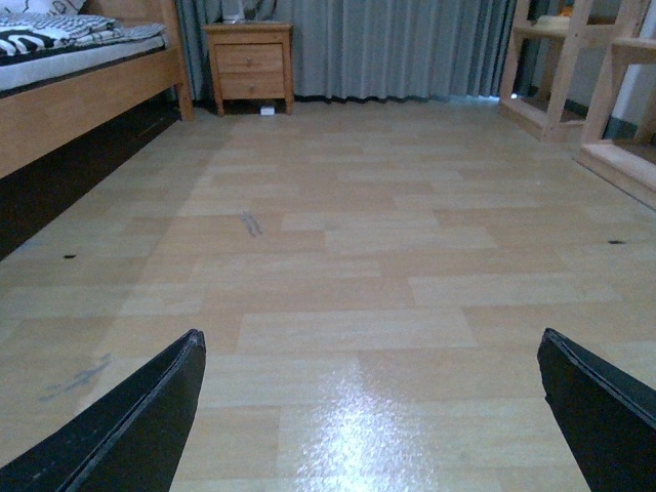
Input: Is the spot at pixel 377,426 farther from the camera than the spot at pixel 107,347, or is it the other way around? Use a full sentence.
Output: Seen from the camera, of the spot at pixel 377,426 and the spot at pixel 107,347 the further one is the spot at pixel 107,347.
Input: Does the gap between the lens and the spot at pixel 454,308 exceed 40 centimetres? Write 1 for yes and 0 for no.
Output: 1
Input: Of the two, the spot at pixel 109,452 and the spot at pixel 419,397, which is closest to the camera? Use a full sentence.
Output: Between the spot at pixel 109,452 and the spot at pixel 419,397, the one that comes first in depth is the spot at pixel 109,452.
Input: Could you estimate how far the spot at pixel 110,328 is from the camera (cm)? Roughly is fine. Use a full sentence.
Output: The estimated depth of the spot at pixel 110,328 from the camera is 88 centimetres.
